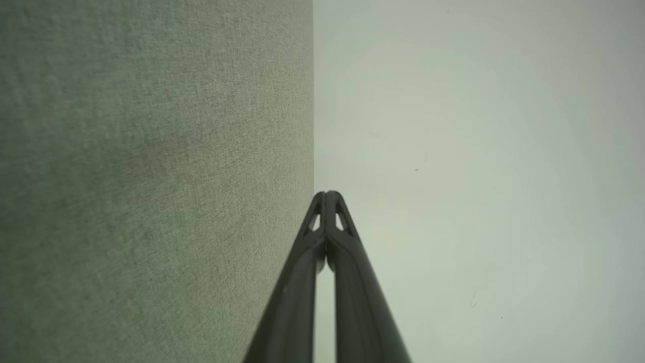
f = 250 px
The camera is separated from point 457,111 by 37.6 cm.
